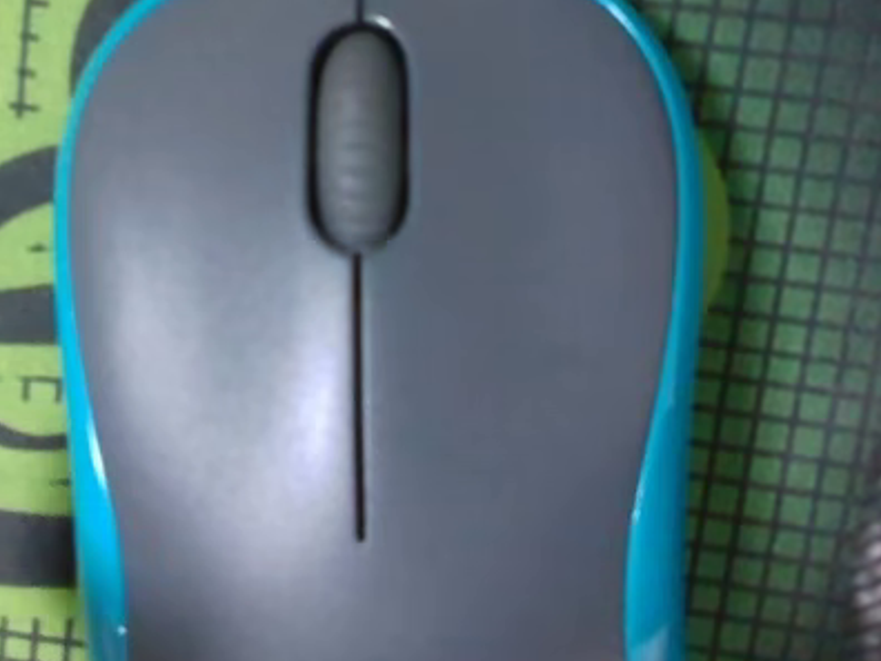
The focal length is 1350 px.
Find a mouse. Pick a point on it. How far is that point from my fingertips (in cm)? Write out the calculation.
Where the fingertips would meet: pixel (347, 545), depth ≈ 12.0 cm
Mouse: pixel (377, 183), depth ≈ 11.6 cm
Ahead = object depth - fingertip depth = 11.6 - 12.0 = -0.4 cm
Right of the fingertips ≈ 0.2 cm
Down from the fingertips ≈ -3.2 cm
Distance = √(ahead² + right² + down²) = √((-0.4)² + 0.2² + (-3.2)²) = 3.2 cm
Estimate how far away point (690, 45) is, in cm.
14.0
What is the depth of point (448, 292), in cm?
11.5
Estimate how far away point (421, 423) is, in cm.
11.4
